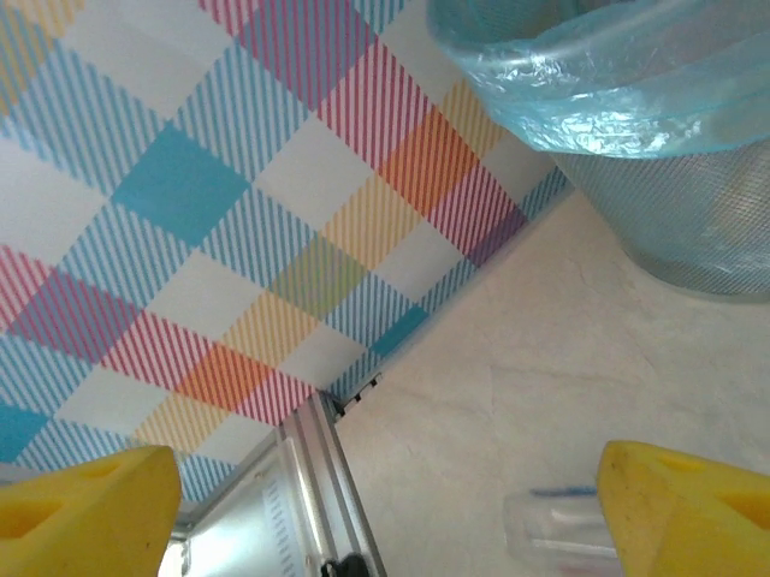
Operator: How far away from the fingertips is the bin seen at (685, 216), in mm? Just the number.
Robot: 290
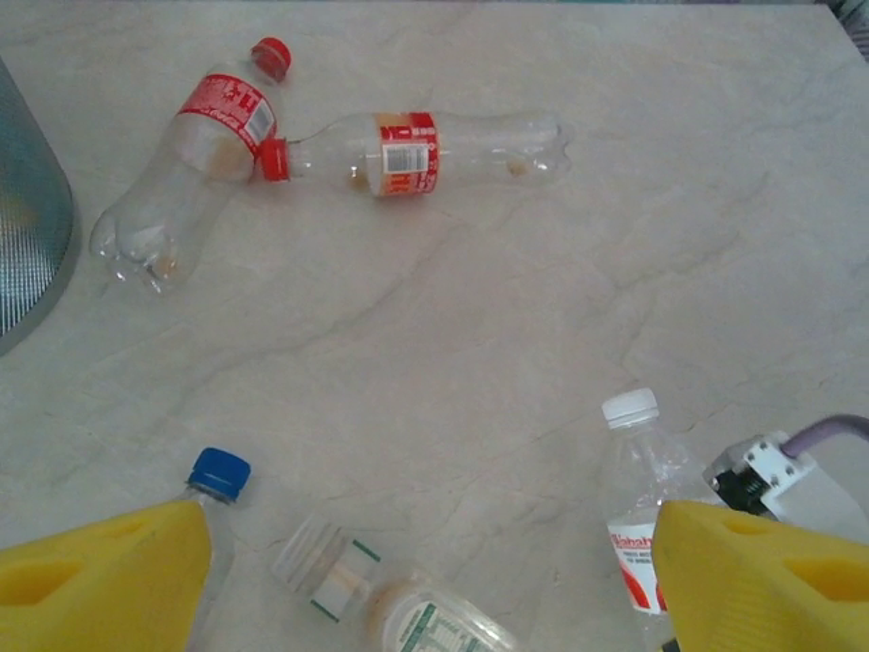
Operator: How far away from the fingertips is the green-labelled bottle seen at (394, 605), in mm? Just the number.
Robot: 225
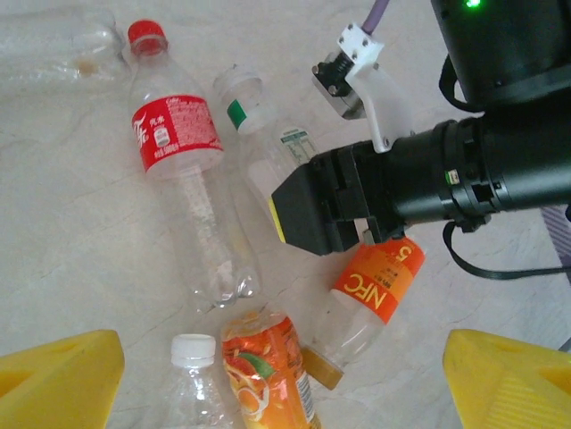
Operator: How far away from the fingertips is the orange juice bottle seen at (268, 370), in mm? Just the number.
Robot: 175
